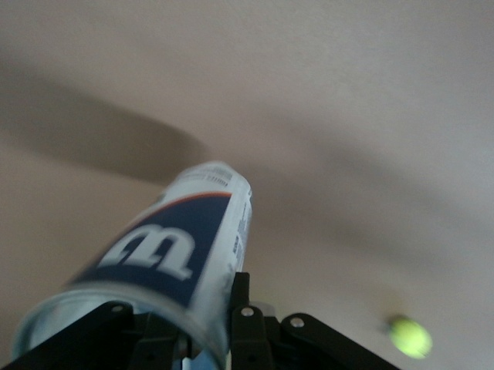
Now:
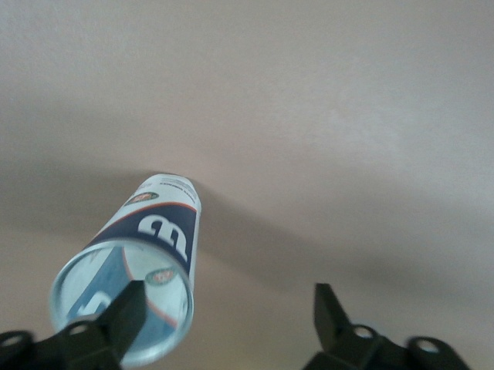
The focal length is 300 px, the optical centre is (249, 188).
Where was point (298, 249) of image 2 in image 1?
[279, 209]
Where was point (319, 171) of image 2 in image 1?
[316, 142]
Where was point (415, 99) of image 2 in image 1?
[422, 86]
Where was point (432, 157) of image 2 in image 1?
[419, 143]
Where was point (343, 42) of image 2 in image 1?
[374, 12]
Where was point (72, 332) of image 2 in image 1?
on the gripper
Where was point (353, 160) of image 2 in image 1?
[349, 136]
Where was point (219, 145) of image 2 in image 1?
[223, 101]
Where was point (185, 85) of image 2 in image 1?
[196, 28]
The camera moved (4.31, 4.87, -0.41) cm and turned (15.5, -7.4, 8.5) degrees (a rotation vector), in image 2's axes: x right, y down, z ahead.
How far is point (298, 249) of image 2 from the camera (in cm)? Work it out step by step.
Match in image 1: (279, 209)
Lens distortion: small
Without the rotation = (279, 209) rotated by (-15.5, 7.4, -8.5) degrees = (331, 287)
Disparity in y = 287 - 249 = 38 px
Pixels from centre = 287 - 188 = 99 px
Depth = (focal length * move down - pixels from centre * move ahead) / disparity = (300 * 4.87 - 99 * (-0.41)) / 38 = (1461 - (-40.59)) / 38 = 1501.59 / 38 = 39.5 cm
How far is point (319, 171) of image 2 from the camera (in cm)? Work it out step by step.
Match in image 1: (316, 142)
Lens distortion: small
Without the rotation = (316, 142) rotated by (-15.5, 7.4, -8.5) degrees = (356, 211)
Disparity in y = 211 - 171 = 40 px
Pixels from centre = 211 - 188 = 23 px
Depth = (focal length * move down - pixels from centre * move ahead) / disparity = (300 * 4.87 - 23 * (-0.41)) / 40 = (1461 - (-9.43)) / 40 = 1470.43 / 40 = 36.8 cm
